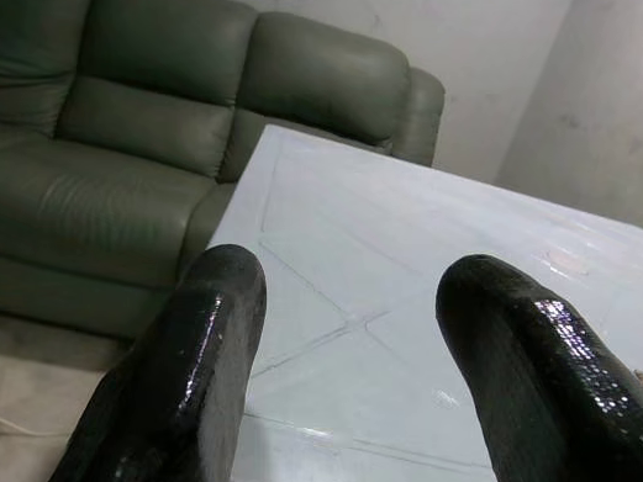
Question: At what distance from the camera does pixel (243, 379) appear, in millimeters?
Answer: 85 mm

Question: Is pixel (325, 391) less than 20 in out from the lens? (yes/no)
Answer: yes

